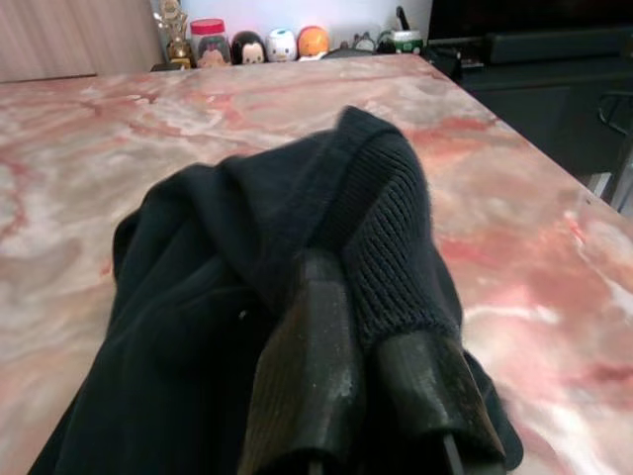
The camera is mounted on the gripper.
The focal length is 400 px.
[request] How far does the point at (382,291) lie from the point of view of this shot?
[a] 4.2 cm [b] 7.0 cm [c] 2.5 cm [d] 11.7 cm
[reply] b
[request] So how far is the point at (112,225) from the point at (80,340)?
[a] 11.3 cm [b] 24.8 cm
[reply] a
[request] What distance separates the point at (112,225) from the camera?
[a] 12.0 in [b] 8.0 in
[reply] a
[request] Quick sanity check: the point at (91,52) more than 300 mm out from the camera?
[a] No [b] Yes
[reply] b
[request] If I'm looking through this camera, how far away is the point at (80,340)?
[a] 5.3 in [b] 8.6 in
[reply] b
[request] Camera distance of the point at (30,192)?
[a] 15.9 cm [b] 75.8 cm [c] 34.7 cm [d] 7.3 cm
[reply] c
